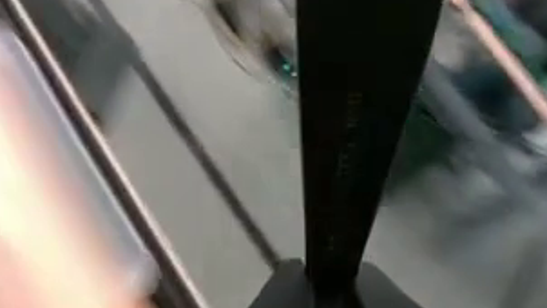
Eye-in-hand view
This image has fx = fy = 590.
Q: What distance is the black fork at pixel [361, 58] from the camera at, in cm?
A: 6.4 cm
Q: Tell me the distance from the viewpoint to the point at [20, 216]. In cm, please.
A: 35.7 cm
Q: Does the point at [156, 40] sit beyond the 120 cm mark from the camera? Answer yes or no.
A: Yes
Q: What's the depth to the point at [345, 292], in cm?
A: 9.7 cm
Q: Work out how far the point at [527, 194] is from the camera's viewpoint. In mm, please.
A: 2468 mm
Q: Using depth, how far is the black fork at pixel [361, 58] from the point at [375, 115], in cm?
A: 0.9 cm
